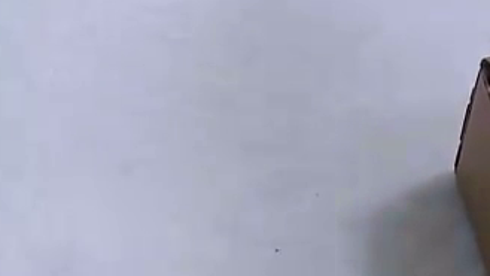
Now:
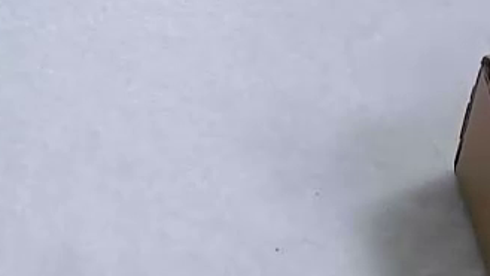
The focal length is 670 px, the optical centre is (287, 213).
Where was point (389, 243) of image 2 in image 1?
[388, 245]
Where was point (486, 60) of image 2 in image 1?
[485, 62]
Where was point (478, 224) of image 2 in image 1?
[477, 225]
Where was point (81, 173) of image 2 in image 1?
[80, 175]
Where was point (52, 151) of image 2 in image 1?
[51, 152]
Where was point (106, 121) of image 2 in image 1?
[105, 122]
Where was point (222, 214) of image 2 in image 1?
[221, 215]
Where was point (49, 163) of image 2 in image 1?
[48, 164]
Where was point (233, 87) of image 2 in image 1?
[231, 88]
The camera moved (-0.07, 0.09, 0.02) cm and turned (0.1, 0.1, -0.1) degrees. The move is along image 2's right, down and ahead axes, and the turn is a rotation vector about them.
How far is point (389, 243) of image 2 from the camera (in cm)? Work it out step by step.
Same point in image 1: (388, 245)
Lens distortion: small
With the camera's turn undone = (388, 245) rotated by (-0.1, -0.1, 0.1) degrees = (387, 246)
Shift in y = 246 − 243 = 3 px, too small to triangulate
Depth ≈ 21.4 cm
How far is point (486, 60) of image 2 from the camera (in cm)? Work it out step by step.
Same point in image 1: (485, 62)
Lens distortion: small
With the camera's turn undone = (485, 62) rotated by (-0.1, -0.1, 0.1) degrees = (484, 64)
Shift in y = 64 − 60 = 4 px, too small to triangulate
Depth ≈ 19.0 cm
